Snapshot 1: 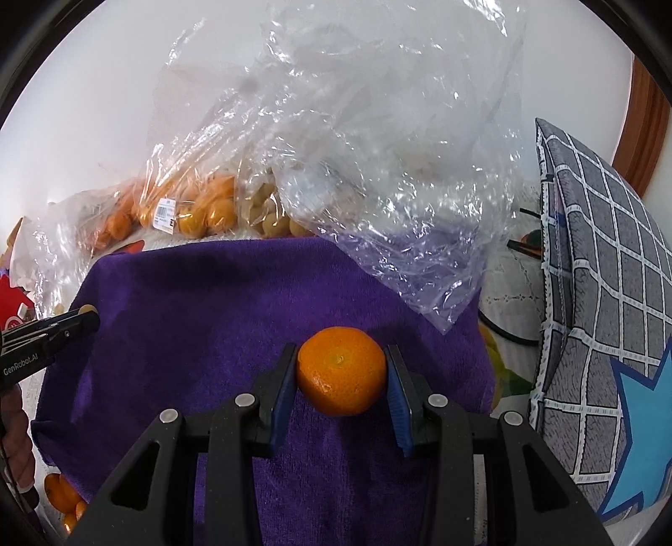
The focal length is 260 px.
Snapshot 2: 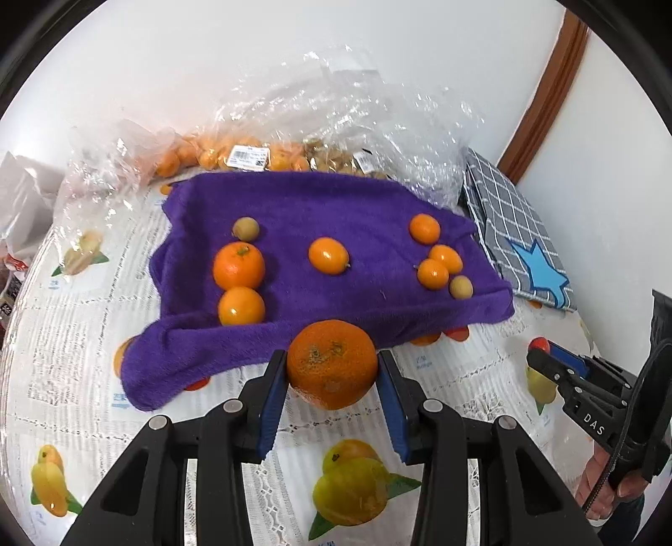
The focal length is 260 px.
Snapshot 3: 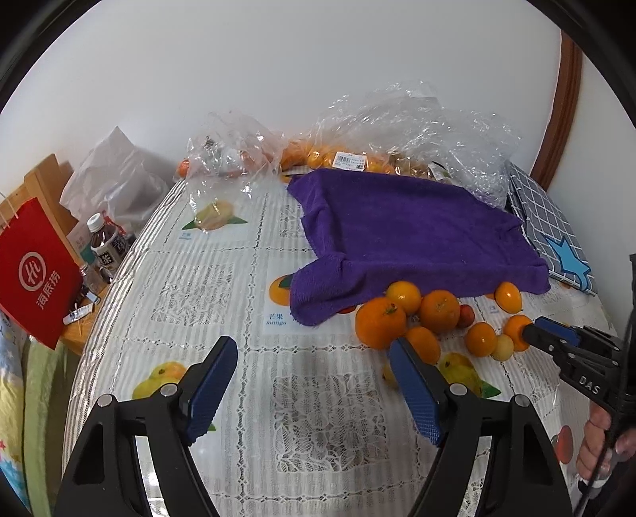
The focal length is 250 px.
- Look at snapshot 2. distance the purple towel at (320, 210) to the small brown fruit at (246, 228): 10.5 cm
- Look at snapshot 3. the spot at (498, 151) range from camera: 30.7 cm
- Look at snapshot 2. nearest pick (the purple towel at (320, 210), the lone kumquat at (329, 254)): the lone kumquat
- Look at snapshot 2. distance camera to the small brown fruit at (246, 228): 23.0 cm
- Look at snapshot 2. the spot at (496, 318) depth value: 24.8 cm
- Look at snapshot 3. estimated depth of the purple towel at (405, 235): 29.8 cm
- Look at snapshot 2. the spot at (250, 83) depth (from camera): 29.0 cm
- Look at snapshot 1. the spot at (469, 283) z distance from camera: 11.0 cm
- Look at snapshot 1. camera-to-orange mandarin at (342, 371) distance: 9.7 cm
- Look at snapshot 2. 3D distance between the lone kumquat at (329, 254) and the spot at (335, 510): 19.9 cm
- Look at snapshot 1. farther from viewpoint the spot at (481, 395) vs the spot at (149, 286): the spot at (149, 286)
